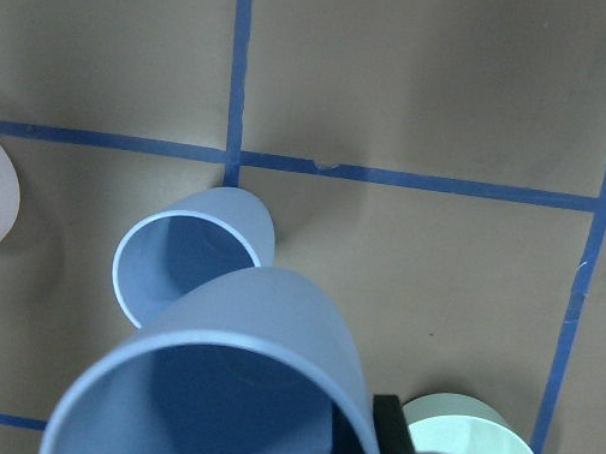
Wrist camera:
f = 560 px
At what distance from the camera does pixel (131, 81) appear? Answer in inches.
=> 14.5
At what distance from the camera does pixel (297, 52) appear? Answer in inches.
=> 13.7
At what distance from the camera does pixel (318, 292) appear? Answer in inches.
=> 8.3
At what distance from the camera does pixel (275, 342) appear? Answer in inches.
=> 5.1
At what distance from the camera does pixel (28, 179) appear? Answer in inches.
=> 15.5
At what distance from the camera does pixel (296, 35) appear? Answer in inches.
=> 13.6
what is distance of pixel (51, 179) to the camera
Answer in inches.
=> 15.5
